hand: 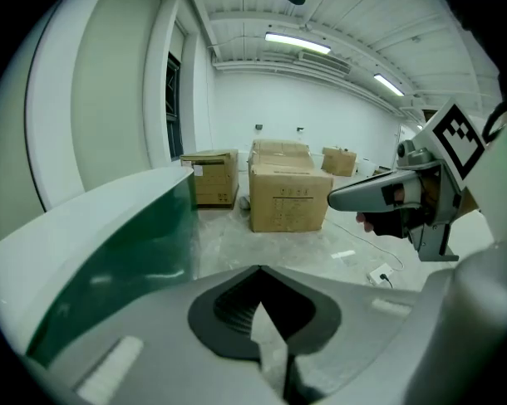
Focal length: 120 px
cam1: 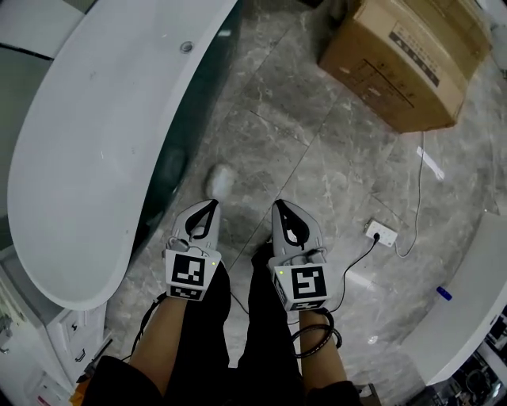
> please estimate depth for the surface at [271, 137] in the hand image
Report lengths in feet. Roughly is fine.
~10 ft
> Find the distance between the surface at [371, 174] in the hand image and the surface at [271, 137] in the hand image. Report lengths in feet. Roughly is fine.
~11 ft
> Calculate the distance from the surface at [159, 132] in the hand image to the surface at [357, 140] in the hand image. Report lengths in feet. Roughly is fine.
~15 ft
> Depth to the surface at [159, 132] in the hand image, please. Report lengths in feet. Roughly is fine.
~3 ft
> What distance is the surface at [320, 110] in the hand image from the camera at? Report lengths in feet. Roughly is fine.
~9 ft
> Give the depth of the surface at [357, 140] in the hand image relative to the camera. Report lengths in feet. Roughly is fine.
~10 ft
